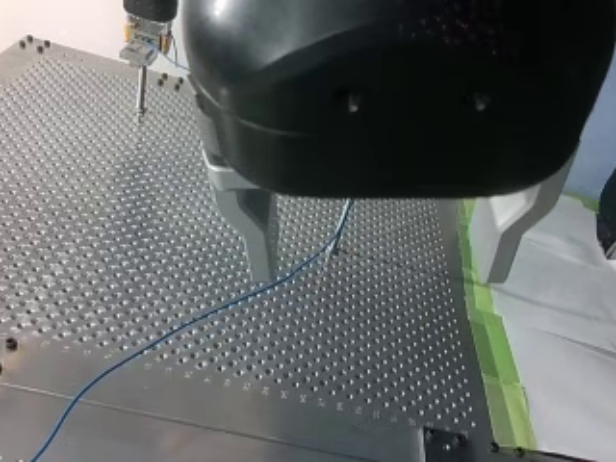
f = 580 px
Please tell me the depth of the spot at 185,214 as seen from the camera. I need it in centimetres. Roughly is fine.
80 centimetres
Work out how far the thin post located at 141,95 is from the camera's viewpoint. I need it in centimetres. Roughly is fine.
97 centimetres
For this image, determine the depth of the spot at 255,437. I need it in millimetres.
553 millimetres
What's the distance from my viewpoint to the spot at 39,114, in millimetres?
896 millimetres
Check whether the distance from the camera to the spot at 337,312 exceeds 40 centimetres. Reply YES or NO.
YES
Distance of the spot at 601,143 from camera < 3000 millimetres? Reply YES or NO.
YES
